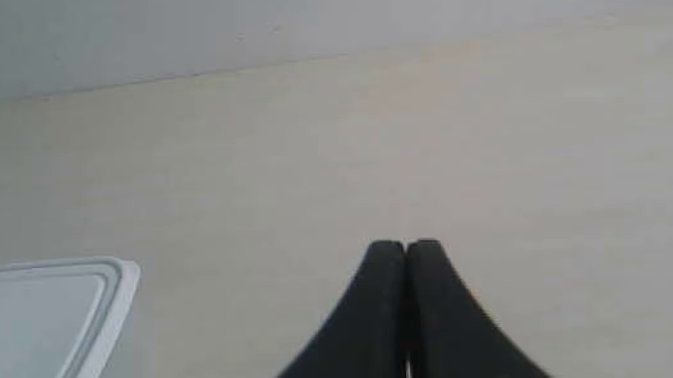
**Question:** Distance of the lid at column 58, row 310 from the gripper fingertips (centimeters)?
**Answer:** 27.5

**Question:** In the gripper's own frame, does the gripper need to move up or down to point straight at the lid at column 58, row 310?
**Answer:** down

